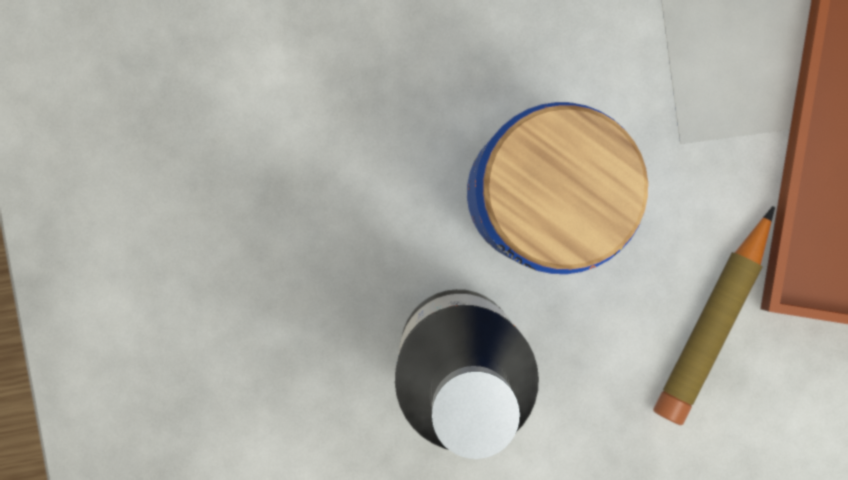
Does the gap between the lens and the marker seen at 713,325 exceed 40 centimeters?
Yes.
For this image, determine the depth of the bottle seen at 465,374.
Around 44.3 centimeters.
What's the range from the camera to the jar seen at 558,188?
Around 53.2 centimeters.
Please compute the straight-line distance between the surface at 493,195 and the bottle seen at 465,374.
Around 11.1 centimeters.
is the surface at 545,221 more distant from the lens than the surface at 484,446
Yes.
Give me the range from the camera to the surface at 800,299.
Around 66.9 centimeters.
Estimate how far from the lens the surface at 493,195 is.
Around 53.2 centimeters.
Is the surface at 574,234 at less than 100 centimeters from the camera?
Yes.
